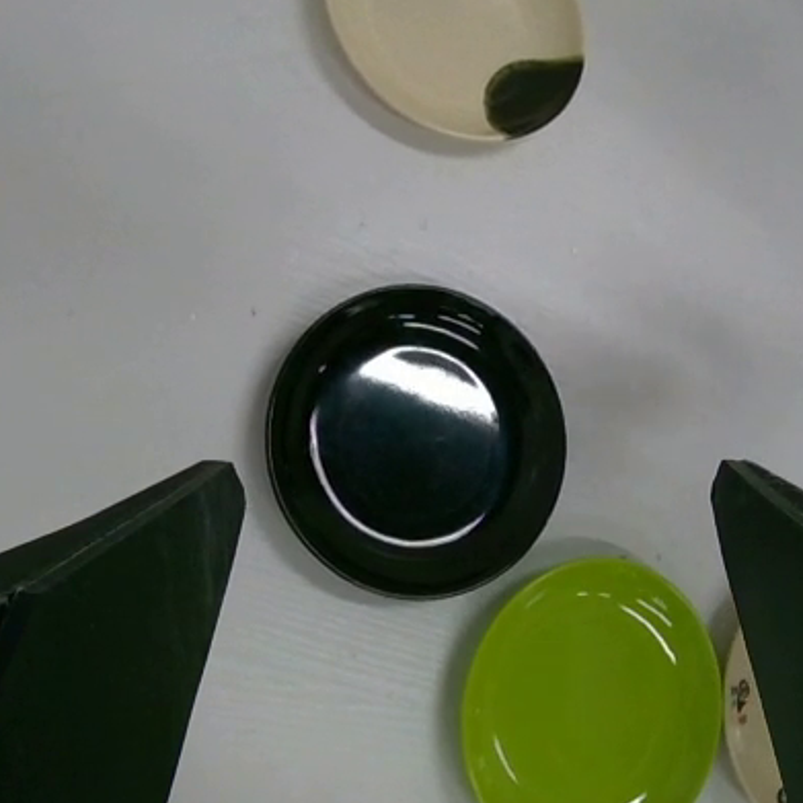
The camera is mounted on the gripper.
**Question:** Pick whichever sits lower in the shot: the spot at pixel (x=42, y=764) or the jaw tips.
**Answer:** The spot at pixel (x=42, y=764)

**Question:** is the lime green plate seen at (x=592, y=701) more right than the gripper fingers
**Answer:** Yes

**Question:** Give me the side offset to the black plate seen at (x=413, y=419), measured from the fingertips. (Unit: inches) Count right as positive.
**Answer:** -1.5

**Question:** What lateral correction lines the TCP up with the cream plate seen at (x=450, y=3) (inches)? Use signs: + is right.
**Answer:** -0.9

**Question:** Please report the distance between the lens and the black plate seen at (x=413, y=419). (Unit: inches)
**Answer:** 15.5

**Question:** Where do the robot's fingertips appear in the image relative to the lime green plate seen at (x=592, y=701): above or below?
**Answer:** Above

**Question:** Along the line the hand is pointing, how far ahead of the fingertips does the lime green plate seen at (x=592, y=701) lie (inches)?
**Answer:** 2.1

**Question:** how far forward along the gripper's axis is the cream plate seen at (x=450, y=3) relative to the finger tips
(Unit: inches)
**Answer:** 14.1

